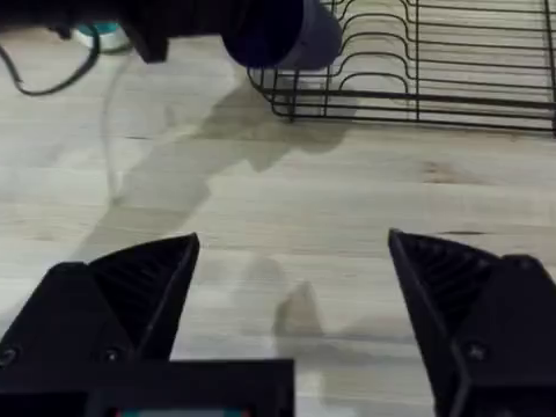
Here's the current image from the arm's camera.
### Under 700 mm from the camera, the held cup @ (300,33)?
Yep

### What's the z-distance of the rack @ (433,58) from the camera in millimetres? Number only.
533

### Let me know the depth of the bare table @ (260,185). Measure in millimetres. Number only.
506

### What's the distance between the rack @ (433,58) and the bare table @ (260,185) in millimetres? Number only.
276

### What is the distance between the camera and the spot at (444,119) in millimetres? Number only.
508

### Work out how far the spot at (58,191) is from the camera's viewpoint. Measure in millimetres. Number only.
526

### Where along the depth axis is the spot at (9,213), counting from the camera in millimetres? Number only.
522

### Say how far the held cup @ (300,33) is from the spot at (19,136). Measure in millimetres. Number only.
433

